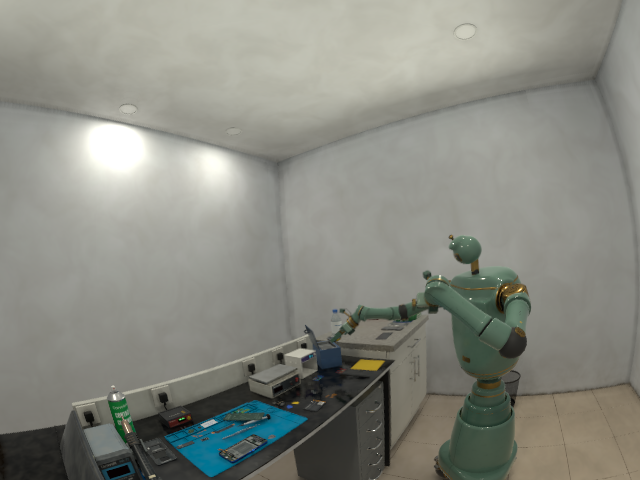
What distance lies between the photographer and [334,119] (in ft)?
8.250

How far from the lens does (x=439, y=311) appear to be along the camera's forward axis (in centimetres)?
234.1

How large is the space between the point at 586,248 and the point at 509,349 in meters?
1.903

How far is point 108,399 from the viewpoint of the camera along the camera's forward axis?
0.609 metres

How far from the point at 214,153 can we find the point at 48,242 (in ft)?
6.025

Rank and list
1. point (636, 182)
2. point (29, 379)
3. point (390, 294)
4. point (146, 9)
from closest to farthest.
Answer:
point (146, 9)
point (29, 379)
point (636, 182)
point (390, 294)

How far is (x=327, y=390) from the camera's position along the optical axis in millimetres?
1169

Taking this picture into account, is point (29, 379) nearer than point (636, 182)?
Yes

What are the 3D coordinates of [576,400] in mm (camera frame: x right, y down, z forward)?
(2109, 1320, 1392)

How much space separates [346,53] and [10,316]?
2.891 m

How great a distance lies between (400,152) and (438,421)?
7.951ft

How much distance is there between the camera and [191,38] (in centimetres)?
123.6

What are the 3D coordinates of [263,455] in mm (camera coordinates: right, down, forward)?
(-173, 661, 689)

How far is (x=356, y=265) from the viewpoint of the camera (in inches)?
112.14

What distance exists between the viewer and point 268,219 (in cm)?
328.7

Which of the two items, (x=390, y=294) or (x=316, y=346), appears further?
(x=390, y=294)

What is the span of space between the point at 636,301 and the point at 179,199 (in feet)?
13.544

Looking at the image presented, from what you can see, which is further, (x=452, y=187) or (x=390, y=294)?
(x=390, y=294)

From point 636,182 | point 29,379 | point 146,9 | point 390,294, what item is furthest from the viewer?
point 390,294

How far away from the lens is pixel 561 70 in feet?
4.698

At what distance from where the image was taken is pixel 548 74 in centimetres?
153.3

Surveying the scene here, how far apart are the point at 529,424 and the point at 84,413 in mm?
2622

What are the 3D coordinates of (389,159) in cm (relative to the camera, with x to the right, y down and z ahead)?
(67.6, -78.3, 264.6)
